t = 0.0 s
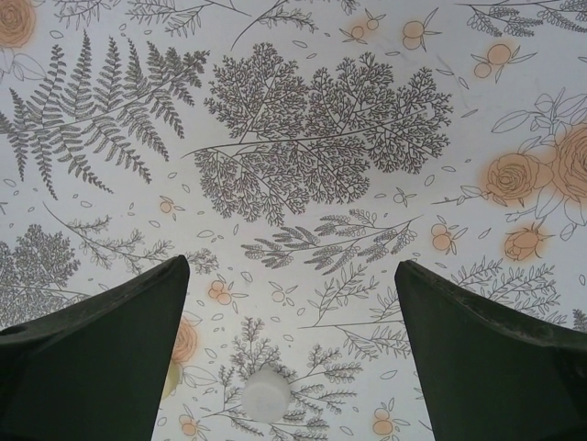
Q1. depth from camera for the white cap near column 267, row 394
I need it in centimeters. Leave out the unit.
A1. 23.5

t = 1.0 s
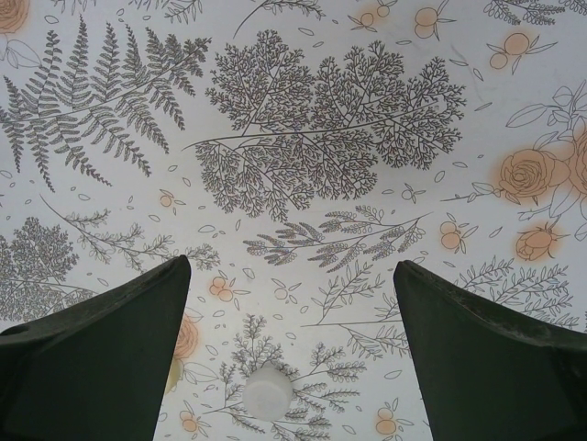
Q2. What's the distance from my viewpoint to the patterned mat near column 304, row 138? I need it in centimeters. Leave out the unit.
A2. 20.9

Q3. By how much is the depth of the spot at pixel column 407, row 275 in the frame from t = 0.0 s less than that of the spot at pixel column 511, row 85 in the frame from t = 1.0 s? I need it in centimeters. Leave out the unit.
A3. 5.4

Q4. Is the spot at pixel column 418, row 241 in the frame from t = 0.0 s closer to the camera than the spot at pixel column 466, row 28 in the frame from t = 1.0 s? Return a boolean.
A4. False

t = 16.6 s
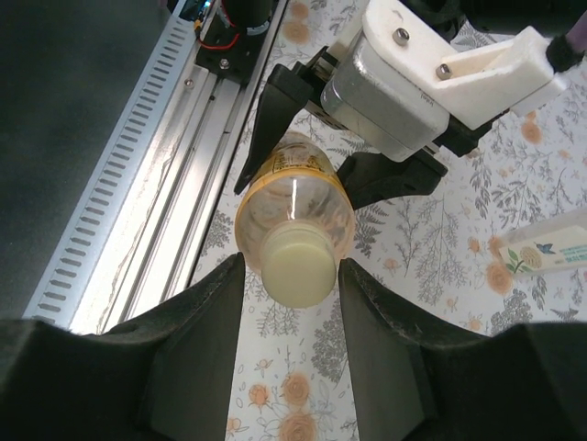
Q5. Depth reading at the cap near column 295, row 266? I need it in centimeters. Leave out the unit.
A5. 14.3

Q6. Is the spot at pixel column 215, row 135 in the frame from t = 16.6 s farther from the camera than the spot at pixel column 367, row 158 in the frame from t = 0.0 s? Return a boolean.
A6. True

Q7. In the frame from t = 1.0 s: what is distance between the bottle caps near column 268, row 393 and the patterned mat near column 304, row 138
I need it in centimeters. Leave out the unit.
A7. 16.2

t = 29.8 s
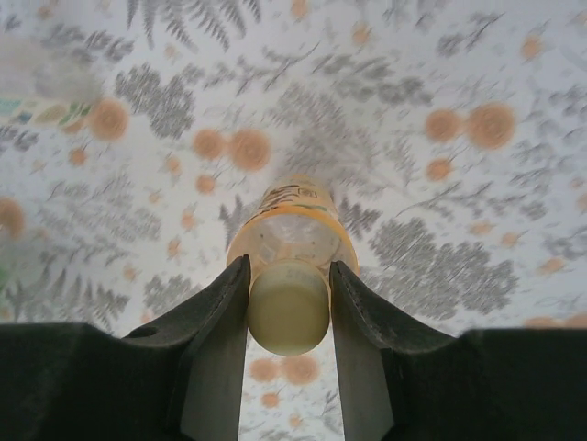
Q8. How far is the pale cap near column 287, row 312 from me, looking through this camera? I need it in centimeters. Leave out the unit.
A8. 12.6

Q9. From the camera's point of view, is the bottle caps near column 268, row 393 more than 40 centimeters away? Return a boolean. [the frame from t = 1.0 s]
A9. False

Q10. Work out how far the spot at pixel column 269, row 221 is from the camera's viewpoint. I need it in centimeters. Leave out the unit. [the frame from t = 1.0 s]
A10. 22.2

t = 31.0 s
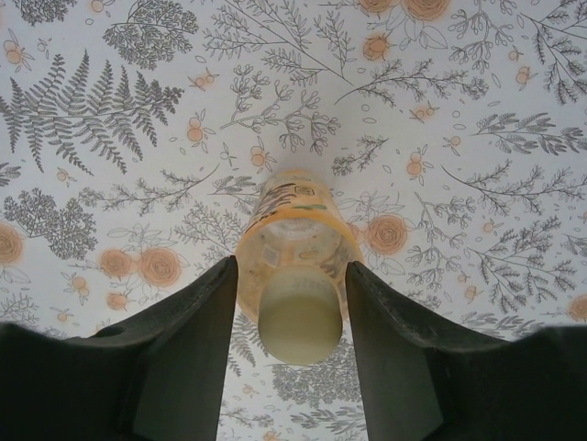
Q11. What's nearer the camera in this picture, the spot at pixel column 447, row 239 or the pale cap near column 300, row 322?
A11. pale cap near column 300, row 322

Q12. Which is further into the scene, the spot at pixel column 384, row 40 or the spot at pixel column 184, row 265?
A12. spot at pixel column 184, row 265

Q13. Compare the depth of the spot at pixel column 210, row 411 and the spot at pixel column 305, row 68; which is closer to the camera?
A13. spot at pixel column 210, row 411

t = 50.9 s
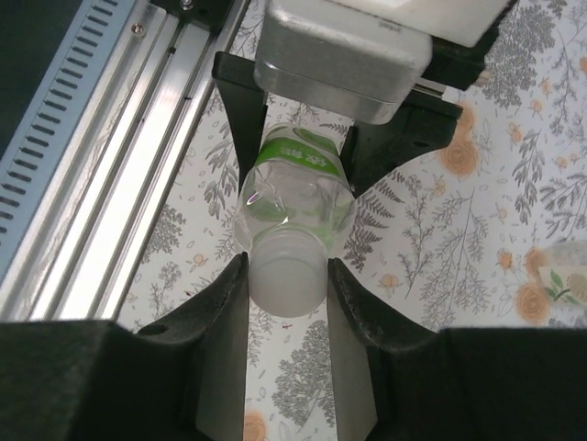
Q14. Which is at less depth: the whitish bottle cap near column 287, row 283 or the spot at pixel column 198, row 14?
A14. whitish bottle cap near column 287, row 283

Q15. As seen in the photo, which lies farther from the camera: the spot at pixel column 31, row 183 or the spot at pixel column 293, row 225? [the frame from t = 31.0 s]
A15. spot at pixel column 31, row 183

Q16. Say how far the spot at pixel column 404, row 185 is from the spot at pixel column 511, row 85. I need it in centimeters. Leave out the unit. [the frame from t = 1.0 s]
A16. 7.4

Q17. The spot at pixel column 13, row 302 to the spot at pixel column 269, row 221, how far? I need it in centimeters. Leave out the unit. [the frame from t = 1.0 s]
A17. 20.6

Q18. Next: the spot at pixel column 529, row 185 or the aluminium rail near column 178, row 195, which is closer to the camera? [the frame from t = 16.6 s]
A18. aluminium rail near column 178, row 195

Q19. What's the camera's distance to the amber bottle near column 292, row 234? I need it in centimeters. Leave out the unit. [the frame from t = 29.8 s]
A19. 16.1

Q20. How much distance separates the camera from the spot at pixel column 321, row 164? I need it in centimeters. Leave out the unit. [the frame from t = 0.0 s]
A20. 21.8

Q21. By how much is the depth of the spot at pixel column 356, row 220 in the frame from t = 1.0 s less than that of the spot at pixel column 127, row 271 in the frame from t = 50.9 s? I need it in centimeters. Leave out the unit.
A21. 8.9

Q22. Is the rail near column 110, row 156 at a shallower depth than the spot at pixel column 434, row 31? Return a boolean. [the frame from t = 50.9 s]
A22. False

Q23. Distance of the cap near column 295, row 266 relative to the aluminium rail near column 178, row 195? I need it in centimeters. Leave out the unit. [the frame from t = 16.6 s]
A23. 28.8

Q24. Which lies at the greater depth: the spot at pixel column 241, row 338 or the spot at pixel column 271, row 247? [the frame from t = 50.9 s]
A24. spot at pixel column 271, row 247

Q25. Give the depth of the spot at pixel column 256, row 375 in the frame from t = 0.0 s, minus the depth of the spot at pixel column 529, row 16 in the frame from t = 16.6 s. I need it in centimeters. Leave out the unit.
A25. 8.4

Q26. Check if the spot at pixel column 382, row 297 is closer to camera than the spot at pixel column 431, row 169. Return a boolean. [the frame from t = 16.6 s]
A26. True

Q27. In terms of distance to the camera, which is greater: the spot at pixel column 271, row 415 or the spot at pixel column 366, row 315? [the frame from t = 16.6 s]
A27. spot at pixel column 271, row 415

